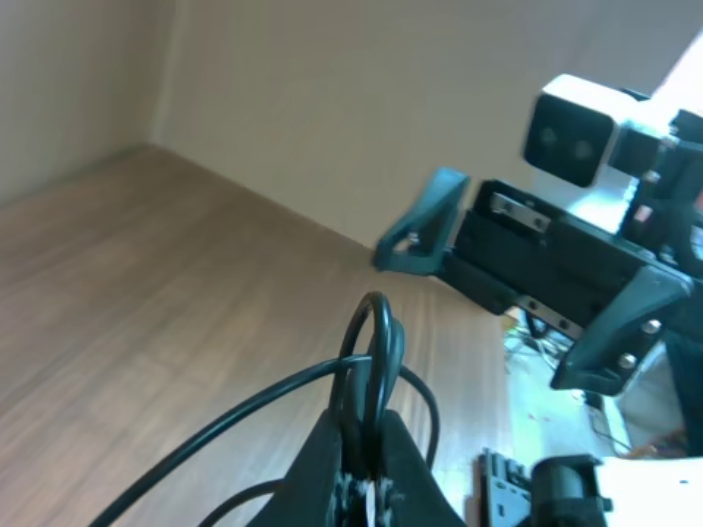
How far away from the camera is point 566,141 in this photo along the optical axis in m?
0.235

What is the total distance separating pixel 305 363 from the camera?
0.647 meters

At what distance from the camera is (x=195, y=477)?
467 millimetres

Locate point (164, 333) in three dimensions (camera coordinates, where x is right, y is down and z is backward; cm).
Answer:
(-23.2, 8.7, -59.6)

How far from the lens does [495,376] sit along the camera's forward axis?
792 millimetres

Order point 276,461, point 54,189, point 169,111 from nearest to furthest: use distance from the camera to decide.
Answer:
point 276,461 → point 54,189 → point 169,111

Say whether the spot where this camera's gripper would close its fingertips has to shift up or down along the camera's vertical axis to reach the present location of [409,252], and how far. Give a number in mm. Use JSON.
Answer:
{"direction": "up", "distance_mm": 40}

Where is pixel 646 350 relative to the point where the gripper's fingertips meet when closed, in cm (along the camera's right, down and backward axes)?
(14.0, 0.8, -12.6)

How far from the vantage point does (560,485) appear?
431 millimetres

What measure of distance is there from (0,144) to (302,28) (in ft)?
1.604

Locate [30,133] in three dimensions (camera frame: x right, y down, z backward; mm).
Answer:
(-447, -180, -666)

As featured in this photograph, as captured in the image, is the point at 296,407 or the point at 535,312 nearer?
the point at 535,312

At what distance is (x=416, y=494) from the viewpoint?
0.061 m

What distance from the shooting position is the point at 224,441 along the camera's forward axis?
0.510m

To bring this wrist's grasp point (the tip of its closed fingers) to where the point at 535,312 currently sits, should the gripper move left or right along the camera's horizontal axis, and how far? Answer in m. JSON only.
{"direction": "right", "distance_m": 0.105}

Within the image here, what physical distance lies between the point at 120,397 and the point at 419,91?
25.48 inches

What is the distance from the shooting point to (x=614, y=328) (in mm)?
193

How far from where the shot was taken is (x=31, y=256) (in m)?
0.610

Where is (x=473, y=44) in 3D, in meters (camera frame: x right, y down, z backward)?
(0.199, -0.355, -0.761)

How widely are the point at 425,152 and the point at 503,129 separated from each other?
0.457ft

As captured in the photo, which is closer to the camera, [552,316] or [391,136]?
[552,316]

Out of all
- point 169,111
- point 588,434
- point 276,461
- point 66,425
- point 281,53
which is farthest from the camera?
point 588,434

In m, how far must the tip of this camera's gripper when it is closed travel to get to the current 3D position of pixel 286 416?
0.500

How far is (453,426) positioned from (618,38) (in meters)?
0.632

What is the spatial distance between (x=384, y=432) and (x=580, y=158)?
205 millimetres

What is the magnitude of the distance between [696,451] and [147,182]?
179.0 cm

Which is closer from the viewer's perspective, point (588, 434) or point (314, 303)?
point (314, 303)
